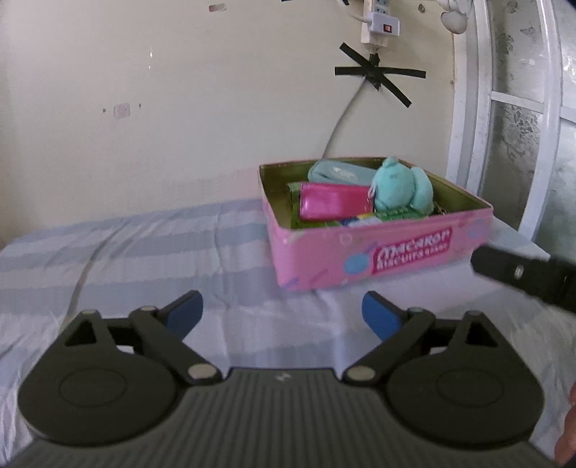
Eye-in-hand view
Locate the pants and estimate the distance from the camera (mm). I can't tell, because I don't see any pants.
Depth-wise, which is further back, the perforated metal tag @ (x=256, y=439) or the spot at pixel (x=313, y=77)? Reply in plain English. There isn't a perforated metal tag in this view.
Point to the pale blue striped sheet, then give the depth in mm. (x=151, y=248), 373 mm
